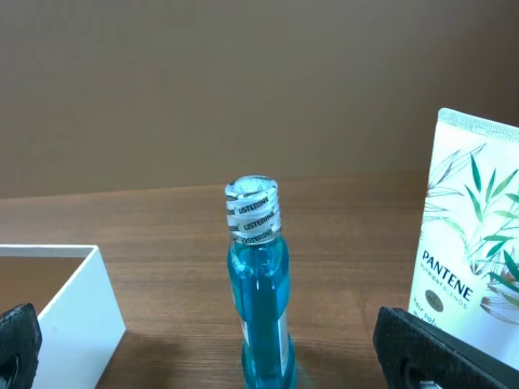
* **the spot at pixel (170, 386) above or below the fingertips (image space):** below
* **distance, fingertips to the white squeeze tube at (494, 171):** 0.128 metres
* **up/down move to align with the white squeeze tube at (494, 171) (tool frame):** 0.021 metres up
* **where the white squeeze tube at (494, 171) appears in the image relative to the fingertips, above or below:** above
